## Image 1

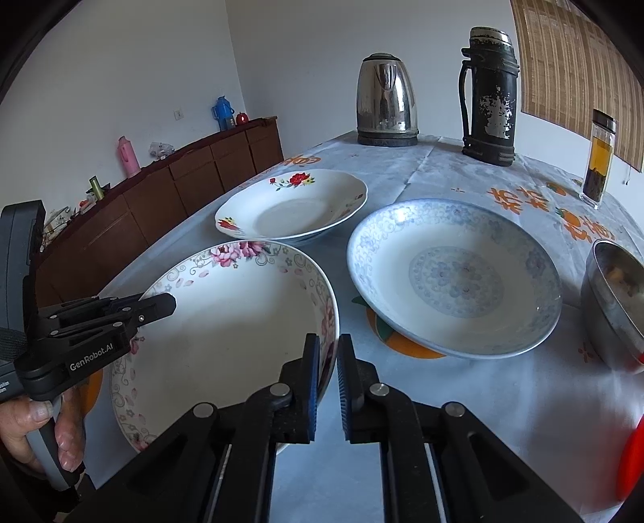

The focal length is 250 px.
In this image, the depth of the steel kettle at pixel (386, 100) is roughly 16.9 inches.
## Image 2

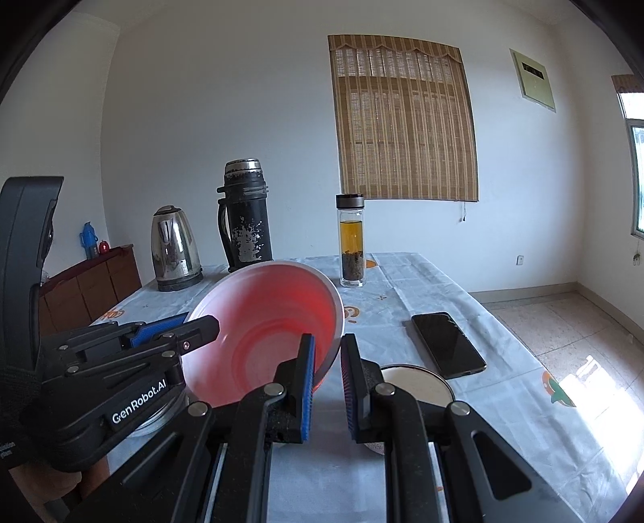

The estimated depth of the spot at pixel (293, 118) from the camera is 59.3 inches.
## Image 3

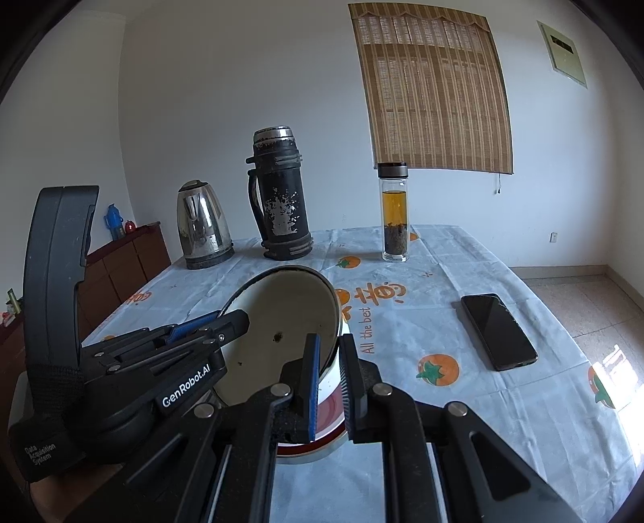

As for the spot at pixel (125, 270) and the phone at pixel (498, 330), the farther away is the spot at pixel (125, 270).
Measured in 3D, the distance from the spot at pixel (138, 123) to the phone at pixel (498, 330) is 112.8 inches.
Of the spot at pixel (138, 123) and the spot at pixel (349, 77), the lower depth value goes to the spot at pixel (349, 77).
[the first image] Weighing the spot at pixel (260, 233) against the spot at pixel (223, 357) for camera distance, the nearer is the spot at pixel (223, 357).
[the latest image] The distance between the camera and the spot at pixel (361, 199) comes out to 65.7 inches.
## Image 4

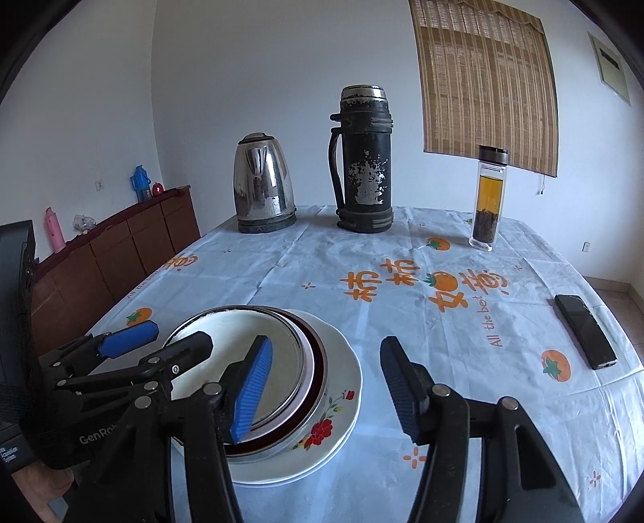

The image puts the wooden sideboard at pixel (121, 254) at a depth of 54.6 inches.
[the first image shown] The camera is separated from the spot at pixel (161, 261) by 9.9 inches.
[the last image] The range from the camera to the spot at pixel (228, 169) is 69.9 inches.
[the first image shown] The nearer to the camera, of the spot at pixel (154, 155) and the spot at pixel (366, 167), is the spot at pixel (366, 167).
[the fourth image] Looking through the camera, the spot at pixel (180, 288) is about 14.7 inches away.
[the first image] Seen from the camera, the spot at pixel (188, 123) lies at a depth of 65.5 inches.
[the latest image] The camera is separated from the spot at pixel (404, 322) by 10.9 inches.
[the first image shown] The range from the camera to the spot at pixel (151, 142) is 58.0 inches.
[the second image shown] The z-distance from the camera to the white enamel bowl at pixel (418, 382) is 9.0 inches.
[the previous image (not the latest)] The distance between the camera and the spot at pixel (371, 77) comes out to 50.3 inches.
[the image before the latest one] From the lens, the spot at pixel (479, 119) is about 49.0 inches away.
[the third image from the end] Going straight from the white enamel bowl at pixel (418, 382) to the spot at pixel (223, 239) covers 22.1 inches.
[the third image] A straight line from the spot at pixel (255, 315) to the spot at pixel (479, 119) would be 77.1 inches long.
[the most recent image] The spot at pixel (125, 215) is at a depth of 57.6 inches.
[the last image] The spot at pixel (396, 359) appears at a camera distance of 3.8 inches.
